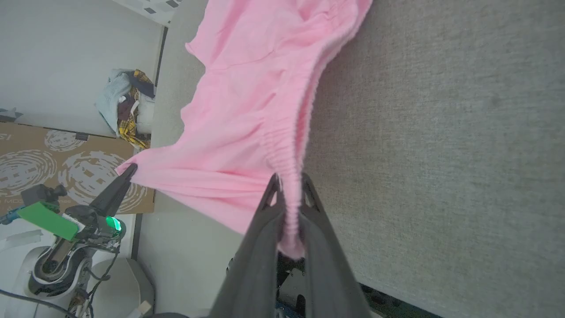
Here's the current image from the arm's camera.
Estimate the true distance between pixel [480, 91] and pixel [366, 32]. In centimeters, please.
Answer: 8.2 cm
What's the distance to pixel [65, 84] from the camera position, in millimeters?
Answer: 1374 mm
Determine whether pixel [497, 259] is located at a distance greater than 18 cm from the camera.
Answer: No
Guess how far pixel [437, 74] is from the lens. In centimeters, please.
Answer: 12.4 cm
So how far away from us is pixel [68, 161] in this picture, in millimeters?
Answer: 1254 mm
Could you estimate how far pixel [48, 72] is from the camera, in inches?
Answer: 51.3 in
